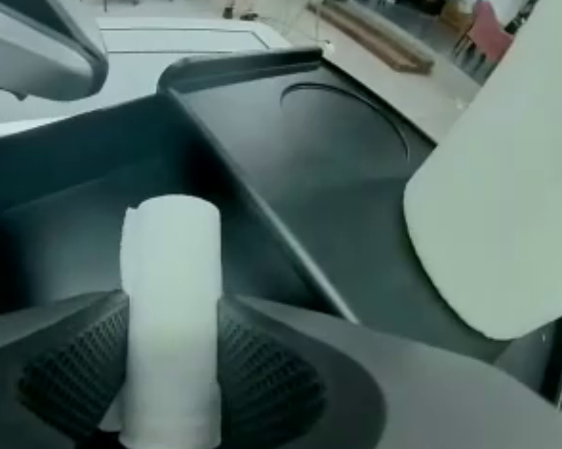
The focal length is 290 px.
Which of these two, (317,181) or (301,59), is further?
(301,59)

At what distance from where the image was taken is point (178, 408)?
0.283ft

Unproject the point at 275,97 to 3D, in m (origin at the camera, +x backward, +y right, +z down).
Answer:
(-0.159, 0.000, -0.072)

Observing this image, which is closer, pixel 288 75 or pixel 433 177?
pixel 433 177

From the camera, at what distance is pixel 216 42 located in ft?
1.096

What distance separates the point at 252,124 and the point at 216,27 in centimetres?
34.0

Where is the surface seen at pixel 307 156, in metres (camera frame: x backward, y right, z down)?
(-0.141, 0.014, -0.032)

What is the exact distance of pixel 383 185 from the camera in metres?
0.148

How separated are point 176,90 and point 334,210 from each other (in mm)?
98

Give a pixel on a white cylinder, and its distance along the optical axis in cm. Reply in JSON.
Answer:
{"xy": [172, 322], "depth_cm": 8.9}

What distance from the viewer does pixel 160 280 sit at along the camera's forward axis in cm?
8.9

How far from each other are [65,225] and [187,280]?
9.2cm

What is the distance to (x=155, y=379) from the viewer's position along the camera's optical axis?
0.086 metres

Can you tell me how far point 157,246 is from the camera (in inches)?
3.60

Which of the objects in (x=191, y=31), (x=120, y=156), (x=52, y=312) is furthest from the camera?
(x=191, y=31)

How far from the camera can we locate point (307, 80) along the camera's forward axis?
0.603ft

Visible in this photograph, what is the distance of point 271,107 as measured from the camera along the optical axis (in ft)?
0.502

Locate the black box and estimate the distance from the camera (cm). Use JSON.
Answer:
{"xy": [54, 200], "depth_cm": 13.0}

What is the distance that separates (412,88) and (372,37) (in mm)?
976
